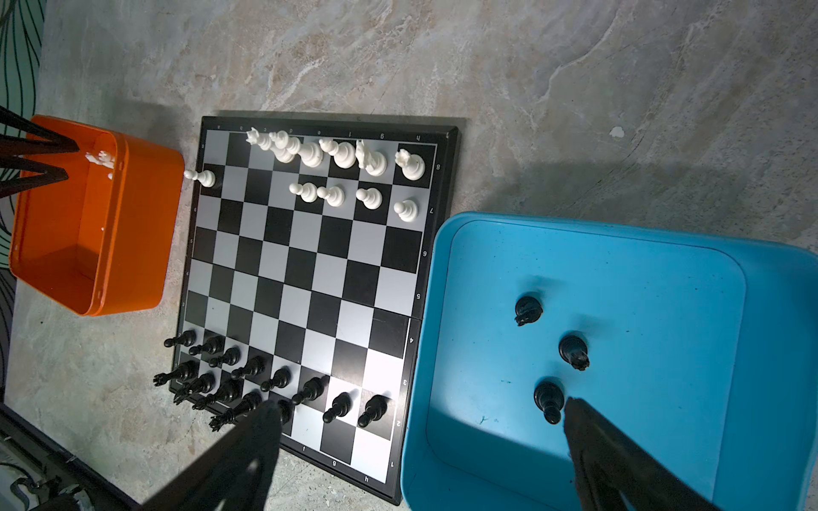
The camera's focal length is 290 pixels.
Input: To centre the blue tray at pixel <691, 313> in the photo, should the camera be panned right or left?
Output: Right
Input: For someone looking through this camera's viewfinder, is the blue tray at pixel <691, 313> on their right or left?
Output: Right
